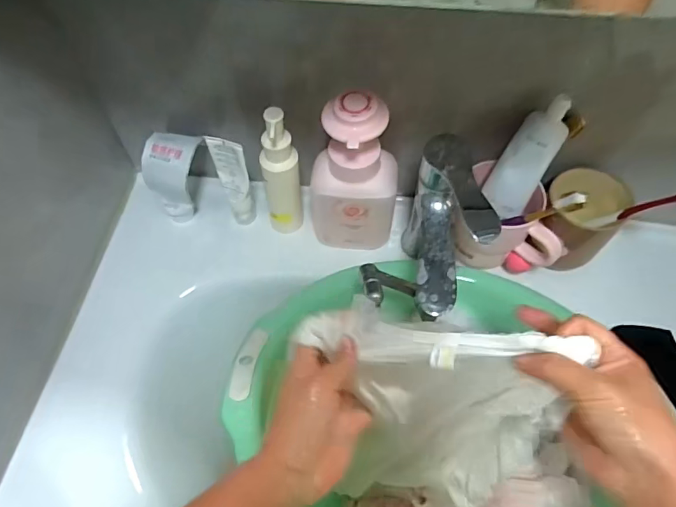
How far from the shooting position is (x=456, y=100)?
565 mm

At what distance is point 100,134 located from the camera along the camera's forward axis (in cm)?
55.5

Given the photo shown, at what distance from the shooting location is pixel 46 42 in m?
0.429

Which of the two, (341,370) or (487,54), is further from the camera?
(487,54)

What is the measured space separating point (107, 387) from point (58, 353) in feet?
0.226

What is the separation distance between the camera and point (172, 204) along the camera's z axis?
1.916 feet

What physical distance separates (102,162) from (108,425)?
0.305 metres

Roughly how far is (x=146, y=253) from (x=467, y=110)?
16.46 inches

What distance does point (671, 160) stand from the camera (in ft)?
2.208

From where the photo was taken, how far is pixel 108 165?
1.899 ft

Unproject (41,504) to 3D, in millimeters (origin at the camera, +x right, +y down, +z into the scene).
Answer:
(-292, 248, 455)

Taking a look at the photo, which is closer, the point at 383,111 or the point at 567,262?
the point at 383,111

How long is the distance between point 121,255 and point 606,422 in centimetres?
51.5

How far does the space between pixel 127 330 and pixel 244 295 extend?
139 millimetres

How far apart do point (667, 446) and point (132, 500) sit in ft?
1.527

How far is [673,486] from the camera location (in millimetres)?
271

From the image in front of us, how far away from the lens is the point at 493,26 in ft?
1.716

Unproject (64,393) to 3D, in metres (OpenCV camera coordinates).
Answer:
(-0.295, 0.151, 0.499)

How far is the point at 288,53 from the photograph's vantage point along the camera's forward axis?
1.685 feet

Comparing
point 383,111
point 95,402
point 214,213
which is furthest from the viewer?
point 214,213

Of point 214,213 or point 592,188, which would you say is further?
point 214,213

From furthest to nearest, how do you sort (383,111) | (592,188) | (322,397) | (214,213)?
(214,213) > (592,188) > (383,111) > (322,397)

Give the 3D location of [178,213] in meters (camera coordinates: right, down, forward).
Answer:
(-0.205, -0.052, 0.603)
